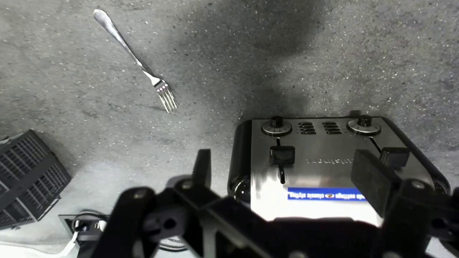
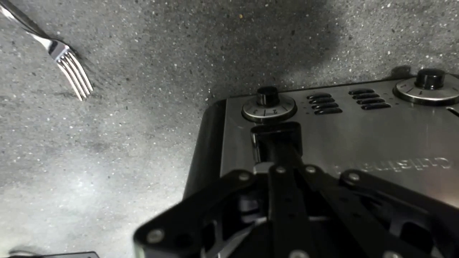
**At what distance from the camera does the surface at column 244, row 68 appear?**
Approx. 10.5 inches

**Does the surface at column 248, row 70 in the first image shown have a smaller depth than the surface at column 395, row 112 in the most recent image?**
No

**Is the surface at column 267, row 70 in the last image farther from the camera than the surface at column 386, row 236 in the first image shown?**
Yes

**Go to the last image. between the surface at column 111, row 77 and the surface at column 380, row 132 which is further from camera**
The surface at column 111, row 77

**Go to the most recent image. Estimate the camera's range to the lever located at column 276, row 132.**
Approx. 6.6 inches

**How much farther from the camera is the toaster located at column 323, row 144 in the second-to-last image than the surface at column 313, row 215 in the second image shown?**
11.4 inches

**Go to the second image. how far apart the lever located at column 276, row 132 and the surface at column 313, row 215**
Approx. 2.7 inches

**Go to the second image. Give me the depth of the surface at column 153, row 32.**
Approx. 9.8 inches

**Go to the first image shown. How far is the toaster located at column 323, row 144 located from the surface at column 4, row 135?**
Approx. 24.6 inches

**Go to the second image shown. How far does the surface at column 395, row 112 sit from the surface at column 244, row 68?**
Approx. 5.6 inches

